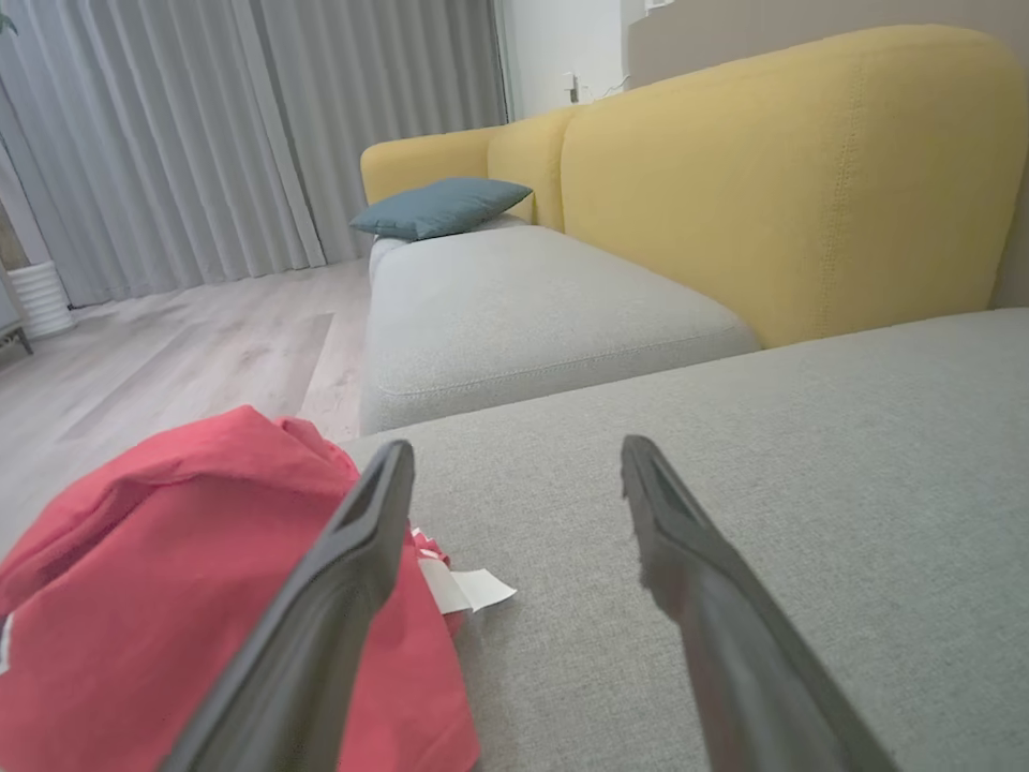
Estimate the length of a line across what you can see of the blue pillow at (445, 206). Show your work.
True size ≈ 64.2 cm
Edges: (350, 226), (530, 190)
Size in the image = sqrt((530 - 350)^2 + (226 - 190)^2) = 184 px
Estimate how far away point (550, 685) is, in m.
0.23
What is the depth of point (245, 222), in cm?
337.9
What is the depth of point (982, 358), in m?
0.45
